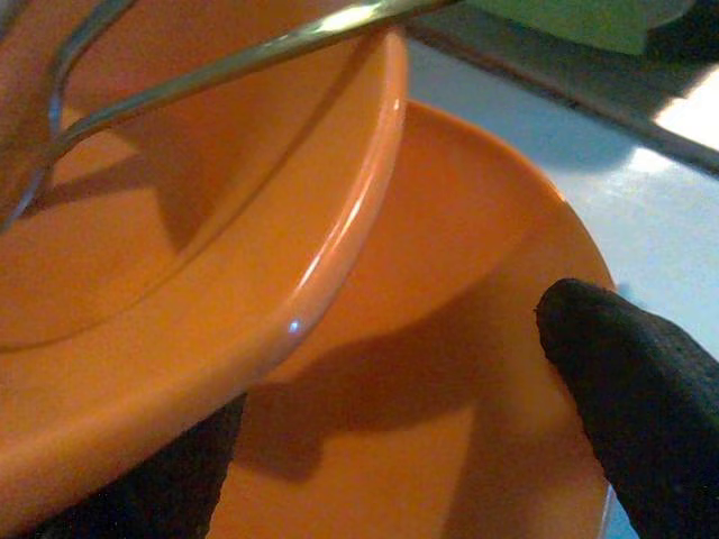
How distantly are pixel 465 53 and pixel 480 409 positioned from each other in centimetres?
14.5

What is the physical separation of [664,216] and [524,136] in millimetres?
54

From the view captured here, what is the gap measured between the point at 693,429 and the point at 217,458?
6.9 cm

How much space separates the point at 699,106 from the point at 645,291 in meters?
0.082

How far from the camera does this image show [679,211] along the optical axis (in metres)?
0.148

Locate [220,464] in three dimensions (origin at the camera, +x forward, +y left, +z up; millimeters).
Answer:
(75, 24, -32)

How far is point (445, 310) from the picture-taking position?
0.380 ft

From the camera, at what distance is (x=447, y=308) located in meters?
0.116

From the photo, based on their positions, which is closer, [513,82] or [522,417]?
[522,417]

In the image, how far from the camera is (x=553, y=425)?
3.54 inches

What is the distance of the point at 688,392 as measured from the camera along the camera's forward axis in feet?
0.199

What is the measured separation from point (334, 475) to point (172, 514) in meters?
0.044

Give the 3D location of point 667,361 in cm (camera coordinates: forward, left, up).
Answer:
(6.5, -4.4, -1.3)

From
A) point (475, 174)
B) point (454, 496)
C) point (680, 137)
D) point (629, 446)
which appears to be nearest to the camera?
point (629, 446)

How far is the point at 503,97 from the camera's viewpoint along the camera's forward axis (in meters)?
0.173

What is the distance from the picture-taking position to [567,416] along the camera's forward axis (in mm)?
89

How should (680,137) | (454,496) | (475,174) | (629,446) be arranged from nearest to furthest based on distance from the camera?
(629,446) → (454,496) → (475,174) → (680,137)

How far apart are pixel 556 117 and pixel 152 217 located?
5.61 inches

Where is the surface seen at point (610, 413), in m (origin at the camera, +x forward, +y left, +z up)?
(0.074, -0.040, -0.023)

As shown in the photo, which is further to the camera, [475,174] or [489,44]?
[489,44]

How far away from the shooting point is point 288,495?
0.311ft

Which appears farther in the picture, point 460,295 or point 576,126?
point 576,126

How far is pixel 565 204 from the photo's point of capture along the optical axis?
11.2 centimetres
